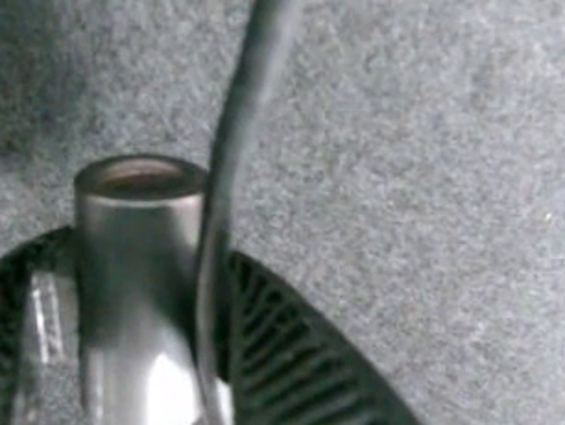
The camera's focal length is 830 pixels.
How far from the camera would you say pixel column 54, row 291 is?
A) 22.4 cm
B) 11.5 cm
B

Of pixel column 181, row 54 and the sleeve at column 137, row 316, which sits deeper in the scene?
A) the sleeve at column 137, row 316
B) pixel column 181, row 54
B

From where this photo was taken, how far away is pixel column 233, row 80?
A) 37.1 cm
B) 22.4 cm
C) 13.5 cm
C

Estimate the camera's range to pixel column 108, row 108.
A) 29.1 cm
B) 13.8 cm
B

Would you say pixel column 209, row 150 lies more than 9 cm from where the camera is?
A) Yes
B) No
A

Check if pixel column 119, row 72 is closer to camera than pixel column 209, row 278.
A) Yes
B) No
B

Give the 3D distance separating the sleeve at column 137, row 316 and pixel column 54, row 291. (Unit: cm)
1.4 cm

